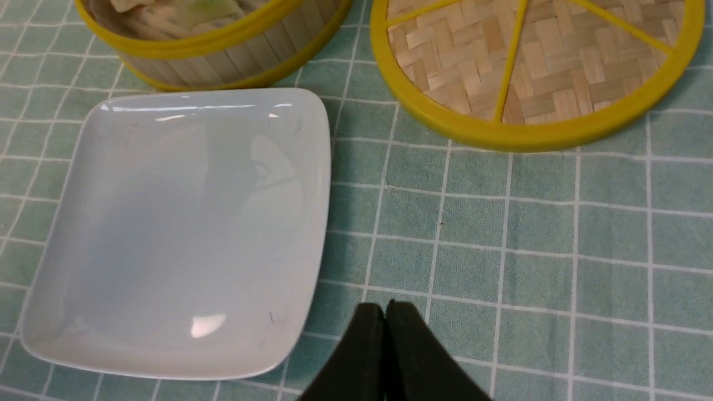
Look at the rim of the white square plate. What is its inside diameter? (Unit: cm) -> 26.9 centimetres
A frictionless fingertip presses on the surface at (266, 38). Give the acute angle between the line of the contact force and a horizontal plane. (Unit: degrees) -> 1 degree
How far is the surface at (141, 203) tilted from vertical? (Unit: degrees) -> 89 degrees
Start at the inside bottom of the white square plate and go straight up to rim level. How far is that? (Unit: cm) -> 1.9 centimetres
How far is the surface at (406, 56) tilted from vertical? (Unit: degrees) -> 77 degrees
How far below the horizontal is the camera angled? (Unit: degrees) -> 64 degrees
